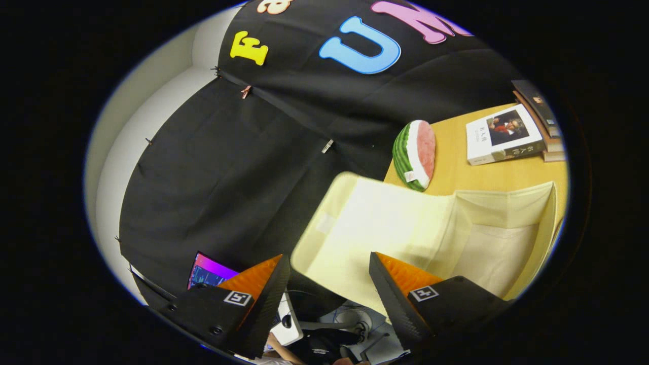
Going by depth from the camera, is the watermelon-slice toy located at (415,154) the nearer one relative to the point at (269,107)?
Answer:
yes
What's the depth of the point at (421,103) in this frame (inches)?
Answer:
22.7 in
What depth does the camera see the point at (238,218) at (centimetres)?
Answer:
82.3 cm
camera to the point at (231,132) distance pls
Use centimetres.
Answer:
83.5 cm
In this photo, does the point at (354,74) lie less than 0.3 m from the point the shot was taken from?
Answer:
no
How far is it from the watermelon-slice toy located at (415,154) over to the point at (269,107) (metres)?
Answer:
0.935 m
